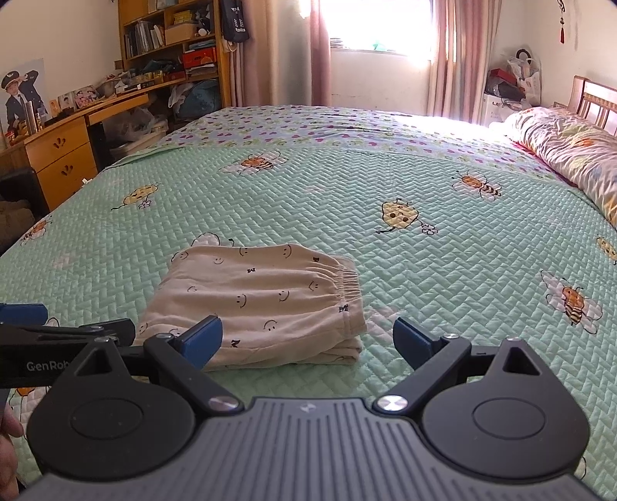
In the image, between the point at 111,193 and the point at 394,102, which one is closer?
the point at 111,193

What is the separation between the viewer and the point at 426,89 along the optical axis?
6.325 ft

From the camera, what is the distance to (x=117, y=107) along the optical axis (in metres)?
1.272

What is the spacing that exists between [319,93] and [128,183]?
181.3 cm

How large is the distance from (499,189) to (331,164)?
17.58 inches

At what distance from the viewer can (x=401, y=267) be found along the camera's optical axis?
385 mm

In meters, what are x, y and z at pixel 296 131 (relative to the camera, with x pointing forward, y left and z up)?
(0.983, 0.047, 0.438)

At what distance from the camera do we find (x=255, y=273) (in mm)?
342

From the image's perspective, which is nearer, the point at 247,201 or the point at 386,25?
the point at 247,201

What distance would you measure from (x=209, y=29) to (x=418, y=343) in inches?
92.80

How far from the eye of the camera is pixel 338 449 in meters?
0.045

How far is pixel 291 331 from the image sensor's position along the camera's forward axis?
0.853 feet

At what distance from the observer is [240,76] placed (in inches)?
74.81

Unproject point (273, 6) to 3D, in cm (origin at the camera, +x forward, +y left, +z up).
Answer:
(156.8, 27.5, 184.8)

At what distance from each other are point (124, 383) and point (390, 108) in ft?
8.049

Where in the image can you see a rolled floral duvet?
[571,154]

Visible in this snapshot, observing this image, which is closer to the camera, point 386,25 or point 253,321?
point 253,321

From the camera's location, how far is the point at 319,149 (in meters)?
0.795
